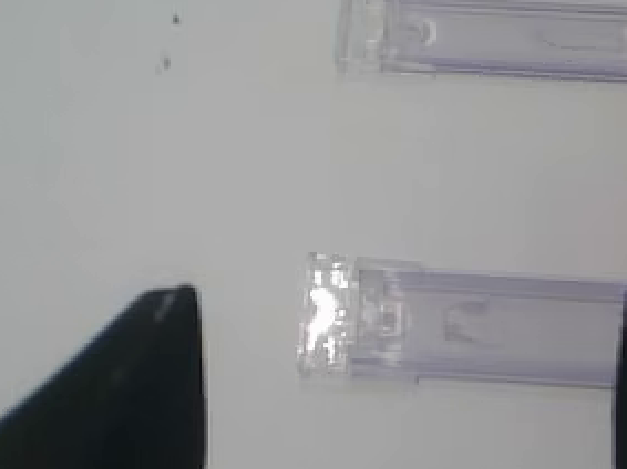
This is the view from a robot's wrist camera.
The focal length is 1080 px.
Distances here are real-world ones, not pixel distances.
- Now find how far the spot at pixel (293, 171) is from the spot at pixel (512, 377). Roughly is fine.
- 11 cm
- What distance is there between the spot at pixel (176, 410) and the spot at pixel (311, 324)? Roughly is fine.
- 25 cm
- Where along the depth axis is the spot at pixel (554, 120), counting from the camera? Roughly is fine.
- 38 cm
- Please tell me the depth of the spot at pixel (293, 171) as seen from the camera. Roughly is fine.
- 38 cm
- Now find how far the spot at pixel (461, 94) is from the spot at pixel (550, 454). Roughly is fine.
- 13 cm
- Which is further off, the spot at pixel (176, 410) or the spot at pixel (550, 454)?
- The spot at pixel (550, 454)
